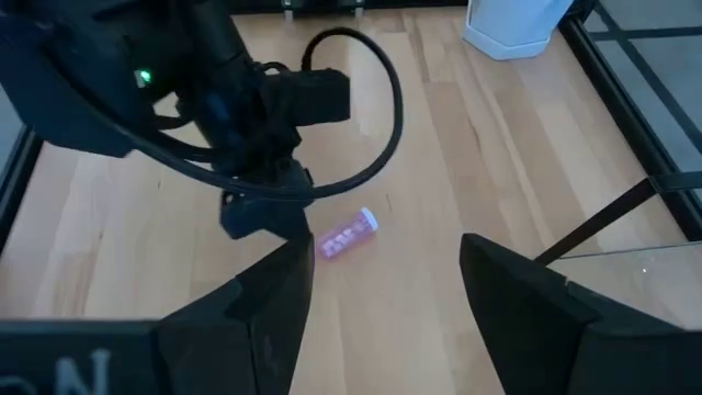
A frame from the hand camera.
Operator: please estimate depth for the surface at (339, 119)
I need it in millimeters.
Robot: 273 mm
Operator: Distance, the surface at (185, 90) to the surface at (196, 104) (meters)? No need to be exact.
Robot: 0.01 m
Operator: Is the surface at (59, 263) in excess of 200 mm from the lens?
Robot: yes
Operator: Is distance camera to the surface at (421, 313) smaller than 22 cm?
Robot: no
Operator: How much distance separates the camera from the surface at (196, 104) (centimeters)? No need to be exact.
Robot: 23 cm
